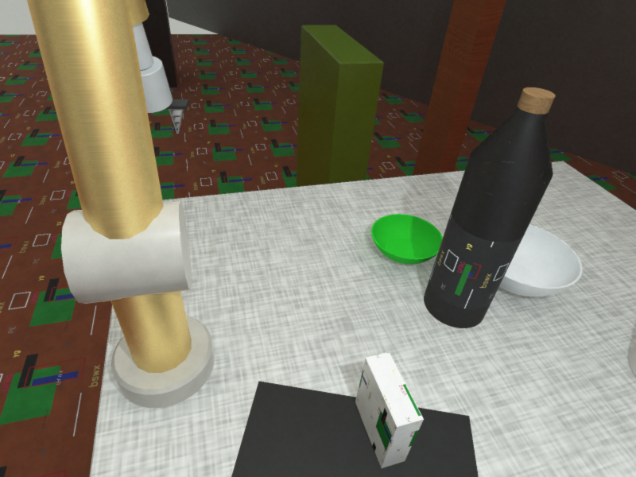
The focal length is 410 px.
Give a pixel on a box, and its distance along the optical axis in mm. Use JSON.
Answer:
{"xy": [387, 409], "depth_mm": 377}

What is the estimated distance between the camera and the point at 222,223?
2.347 ft

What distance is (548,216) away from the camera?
79.6 cm

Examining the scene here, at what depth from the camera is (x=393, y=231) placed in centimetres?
70.9

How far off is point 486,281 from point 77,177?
1.482 feet

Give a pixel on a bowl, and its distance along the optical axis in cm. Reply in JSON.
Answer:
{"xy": [406, 238], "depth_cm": 70.7}

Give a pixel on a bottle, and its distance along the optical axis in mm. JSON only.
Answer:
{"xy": [491, 213], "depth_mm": 449}

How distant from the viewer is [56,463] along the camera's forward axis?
38.52 inches

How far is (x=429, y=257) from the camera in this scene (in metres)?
0.62

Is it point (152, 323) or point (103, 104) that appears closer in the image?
point (103, 104)

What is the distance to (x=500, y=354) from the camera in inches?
21.14

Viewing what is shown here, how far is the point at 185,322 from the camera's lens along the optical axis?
17.48 inches

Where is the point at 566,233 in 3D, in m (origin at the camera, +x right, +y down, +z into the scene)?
(0.459, -0.010, 0.756)

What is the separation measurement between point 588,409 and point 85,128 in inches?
23.40

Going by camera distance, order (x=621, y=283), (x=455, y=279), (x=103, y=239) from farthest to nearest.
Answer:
(x=621, y=283) → (x=455, y=279) → (x=103, y=239)

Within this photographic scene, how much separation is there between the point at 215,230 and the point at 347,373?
1.113ft

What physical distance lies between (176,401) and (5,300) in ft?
4.10

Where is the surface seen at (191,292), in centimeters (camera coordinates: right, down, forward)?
(-18.2, 7.7, 58.8)

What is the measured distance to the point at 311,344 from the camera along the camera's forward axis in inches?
20.88

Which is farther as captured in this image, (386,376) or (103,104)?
(386,376)
